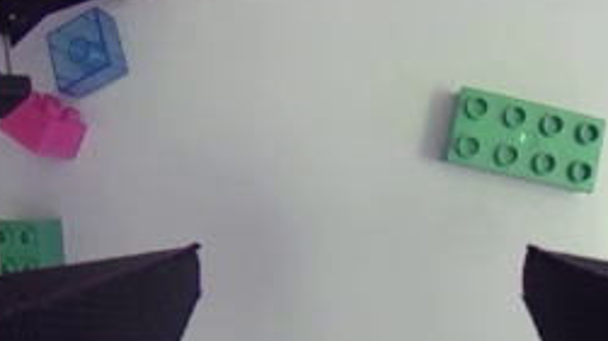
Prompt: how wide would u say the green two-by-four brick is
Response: 3.1 cm.

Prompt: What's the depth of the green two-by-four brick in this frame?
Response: 21.5 cm.

